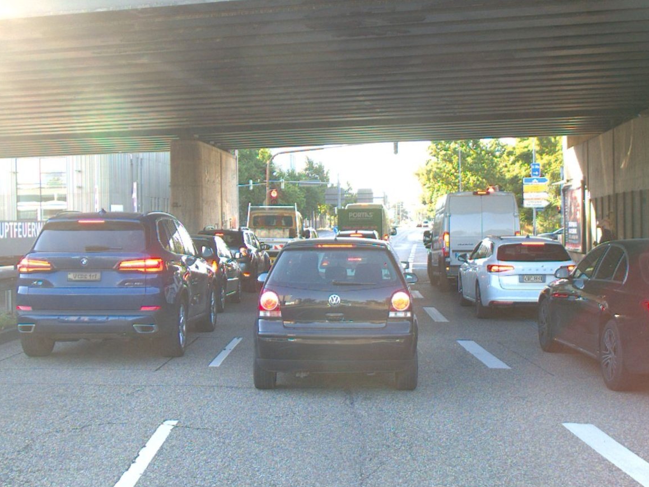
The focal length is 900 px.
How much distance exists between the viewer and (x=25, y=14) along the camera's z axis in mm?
15394

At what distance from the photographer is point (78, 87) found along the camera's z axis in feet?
75.0

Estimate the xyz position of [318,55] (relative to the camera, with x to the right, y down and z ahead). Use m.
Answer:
(-0.13, -3.85, 19.37)

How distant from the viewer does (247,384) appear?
923 cm

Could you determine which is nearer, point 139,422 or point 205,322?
point 139,422

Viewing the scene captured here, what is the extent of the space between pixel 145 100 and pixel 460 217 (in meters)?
9.22

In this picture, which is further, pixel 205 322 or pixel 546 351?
pixel 205 322

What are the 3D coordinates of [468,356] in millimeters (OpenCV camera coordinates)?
(1799, 1343, 11372)

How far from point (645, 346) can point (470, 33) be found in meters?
10.4

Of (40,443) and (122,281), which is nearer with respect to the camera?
(40,443)

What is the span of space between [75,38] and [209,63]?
3.48 meters

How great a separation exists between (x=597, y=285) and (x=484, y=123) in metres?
23.9

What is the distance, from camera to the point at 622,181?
29792 millimetres

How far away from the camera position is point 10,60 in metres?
19.0

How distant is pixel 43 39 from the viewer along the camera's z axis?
16922 millimetres

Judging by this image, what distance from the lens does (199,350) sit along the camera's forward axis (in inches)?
467

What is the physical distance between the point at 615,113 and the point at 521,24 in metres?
16.2

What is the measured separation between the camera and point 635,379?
8.94 meters

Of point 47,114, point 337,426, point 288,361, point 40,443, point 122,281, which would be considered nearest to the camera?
point 40,443

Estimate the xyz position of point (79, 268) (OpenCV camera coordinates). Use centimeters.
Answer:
(-282, 28, 1038)

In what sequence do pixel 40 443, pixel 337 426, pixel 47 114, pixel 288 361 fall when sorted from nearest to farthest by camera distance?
1. pixel 40 443
2. pixel 337 426
3. pixel 288 361
4. pixel 47 114

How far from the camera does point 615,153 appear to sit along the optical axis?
3091 centimetres

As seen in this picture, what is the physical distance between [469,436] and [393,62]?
46.4ft
